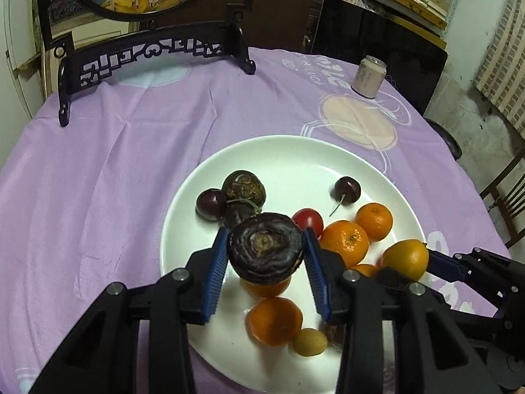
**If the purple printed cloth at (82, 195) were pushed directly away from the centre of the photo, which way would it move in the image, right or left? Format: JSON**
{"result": "left"}

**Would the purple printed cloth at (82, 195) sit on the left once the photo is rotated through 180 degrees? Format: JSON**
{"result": "no"}

